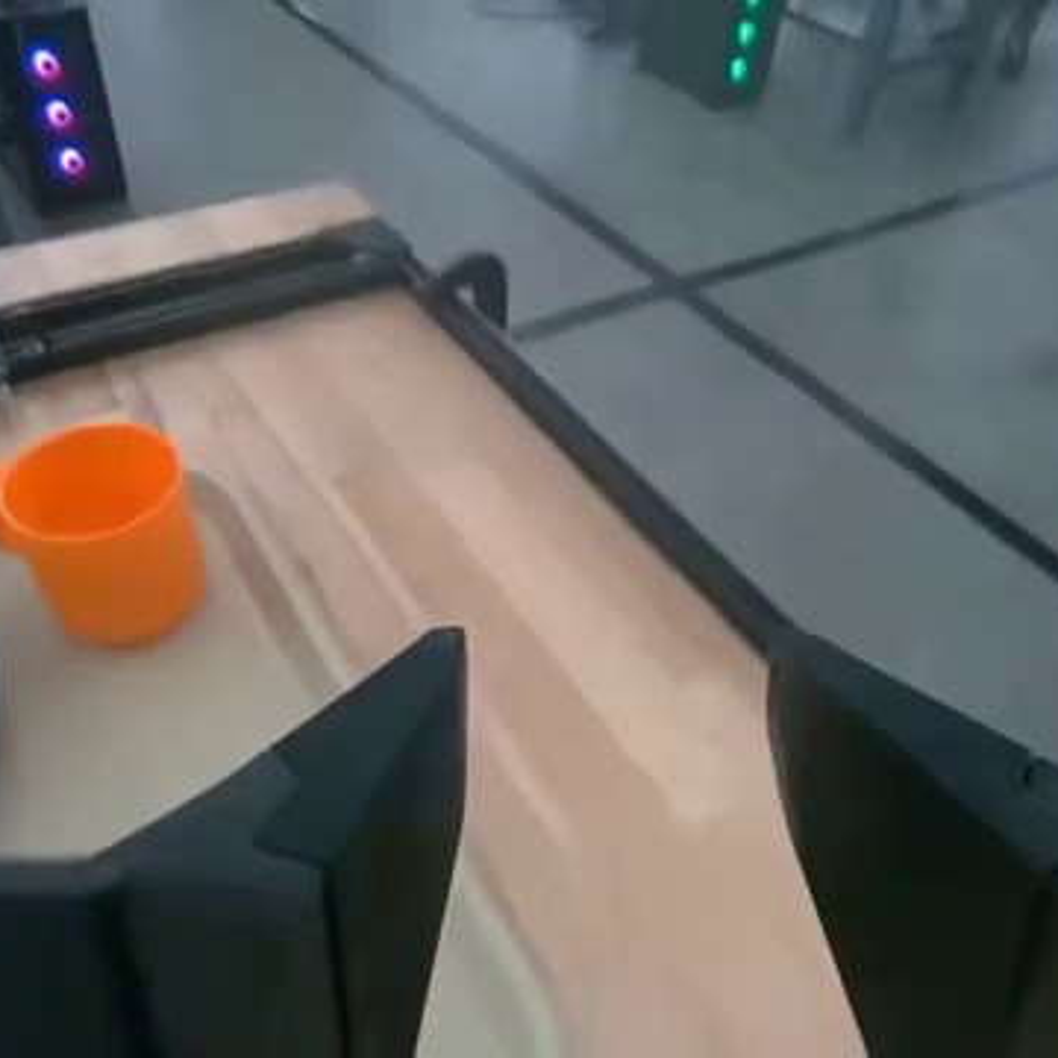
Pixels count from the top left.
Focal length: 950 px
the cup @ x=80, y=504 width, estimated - 8 cm.
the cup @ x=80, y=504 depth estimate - 50 cm.
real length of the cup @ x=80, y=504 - 12 cm.
